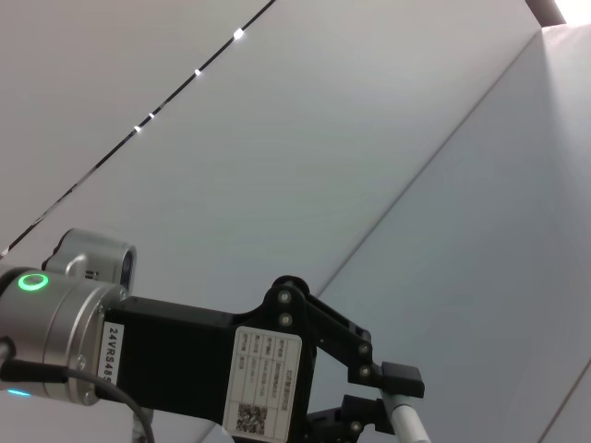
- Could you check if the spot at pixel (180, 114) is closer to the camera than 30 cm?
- nope
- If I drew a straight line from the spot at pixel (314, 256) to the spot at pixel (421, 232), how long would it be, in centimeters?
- approx. 16.2 cm
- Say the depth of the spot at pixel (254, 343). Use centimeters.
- approx. 25.9 cm
